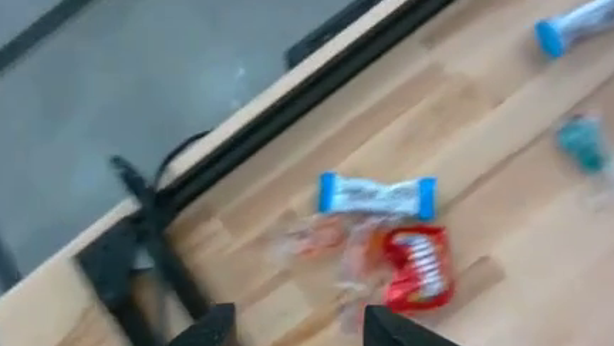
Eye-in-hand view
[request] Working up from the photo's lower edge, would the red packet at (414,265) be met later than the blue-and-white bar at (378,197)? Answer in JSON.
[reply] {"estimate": "no"}
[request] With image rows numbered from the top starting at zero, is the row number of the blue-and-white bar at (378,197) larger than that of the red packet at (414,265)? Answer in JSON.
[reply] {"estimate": "no"}
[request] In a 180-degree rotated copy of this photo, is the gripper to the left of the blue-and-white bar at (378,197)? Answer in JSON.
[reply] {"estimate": "no"}
